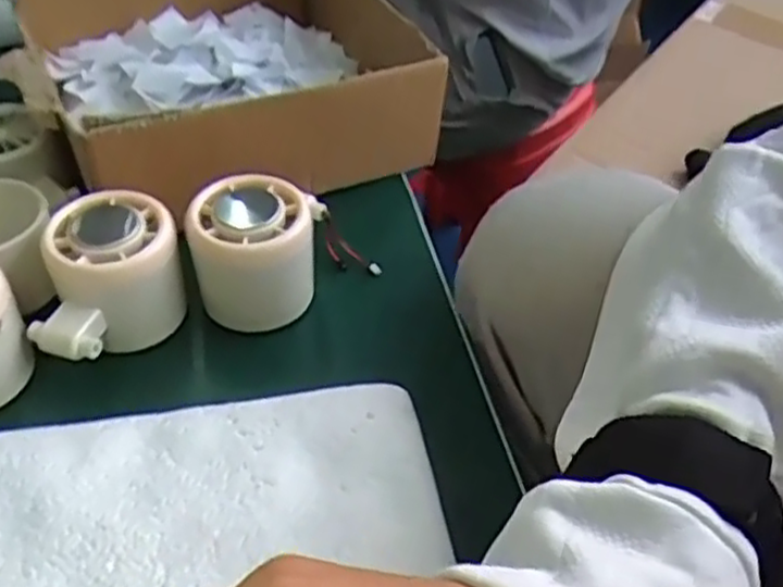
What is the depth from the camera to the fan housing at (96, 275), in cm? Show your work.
Edge pixels: (94, 192), (94, 359)
True size across the view ~ 7.5 cm
Apparent size = 359 - 192 = 167 px
Focal length ~ 790 px
Depth = focal length * true size / apparent size = 790 * 7.5 / 167 = 35.5 cm
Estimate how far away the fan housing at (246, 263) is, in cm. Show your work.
Edge pixels: (254, 173), (254, 333)
True size across the view ~ 7.7 cm
Apparent size = 333 - 173 = 160 px
Depth = focal length * true size / apparent size = 790 * 7.7 / 160 = 38.0 cm
